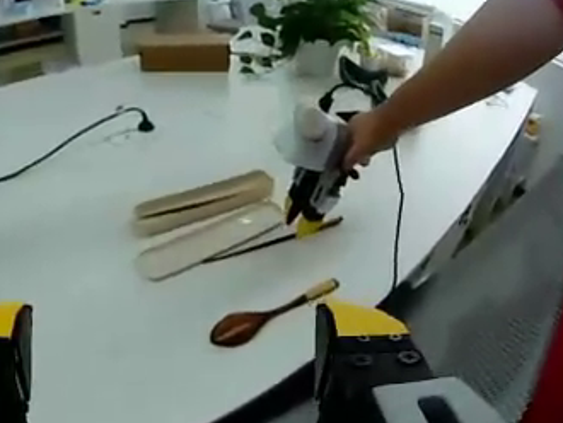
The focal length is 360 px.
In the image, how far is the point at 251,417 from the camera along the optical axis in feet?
1.117

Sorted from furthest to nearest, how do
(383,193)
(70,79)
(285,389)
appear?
1. (70,79)
2. (383,193)
3. (285,389)

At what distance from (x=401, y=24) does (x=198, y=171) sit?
1721mm

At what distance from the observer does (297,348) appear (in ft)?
1.306

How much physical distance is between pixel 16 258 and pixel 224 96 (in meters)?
0.690

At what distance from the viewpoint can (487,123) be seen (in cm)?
98.3

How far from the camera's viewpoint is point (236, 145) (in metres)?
0.735

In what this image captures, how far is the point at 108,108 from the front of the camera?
814 mm

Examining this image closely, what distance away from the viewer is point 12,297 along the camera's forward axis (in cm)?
36.6

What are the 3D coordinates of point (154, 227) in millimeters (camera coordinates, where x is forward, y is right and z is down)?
(511, -186, 27)

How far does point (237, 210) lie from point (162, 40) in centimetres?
79.8

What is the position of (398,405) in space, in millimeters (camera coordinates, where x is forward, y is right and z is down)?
(71, 29, 44)

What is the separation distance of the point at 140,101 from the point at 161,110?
0.289 feet

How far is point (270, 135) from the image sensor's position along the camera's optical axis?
30.68 inches

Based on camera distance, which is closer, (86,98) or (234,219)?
(234,219)

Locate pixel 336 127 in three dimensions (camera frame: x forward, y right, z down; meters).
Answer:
(0.410, 0.067, -0.095)

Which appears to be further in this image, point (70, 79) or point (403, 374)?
point (70, 79)

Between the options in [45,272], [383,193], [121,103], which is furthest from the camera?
[121,103]

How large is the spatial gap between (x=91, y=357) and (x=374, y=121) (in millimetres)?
432

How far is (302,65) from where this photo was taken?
3.705 ft

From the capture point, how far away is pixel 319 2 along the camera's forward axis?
100.7 cm

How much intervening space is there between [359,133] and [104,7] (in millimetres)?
3069

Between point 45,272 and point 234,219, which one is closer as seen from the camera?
point 45,272
